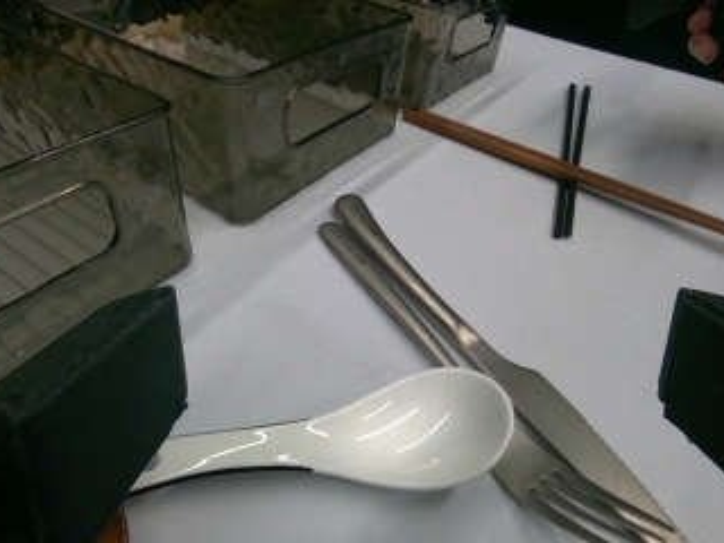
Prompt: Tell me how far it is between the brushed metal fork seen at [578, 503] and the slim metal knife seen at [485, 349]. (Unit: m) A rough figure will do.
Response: Roughly 0.07m in a straight line.

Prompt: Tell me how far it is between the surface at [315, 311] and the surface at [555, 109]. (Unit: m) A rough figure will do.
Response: Roughly 0.30m in a straight line.

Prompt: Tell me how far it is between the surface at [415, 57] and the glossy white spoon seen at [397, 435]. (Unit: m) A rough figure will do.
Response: Roughly 0.27m in a straight line.

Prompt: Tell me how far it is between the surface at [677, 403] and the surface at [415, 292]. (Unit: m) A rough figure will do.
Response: Roughly 0.15m in a straight line.

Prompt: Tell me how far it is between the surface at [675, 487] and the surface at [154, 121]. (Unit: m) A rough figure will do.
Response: Roughly 0.23m in a straight line.

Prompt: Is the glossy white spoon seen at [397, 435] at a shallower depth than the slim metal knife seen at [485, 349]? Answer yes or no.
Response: yes

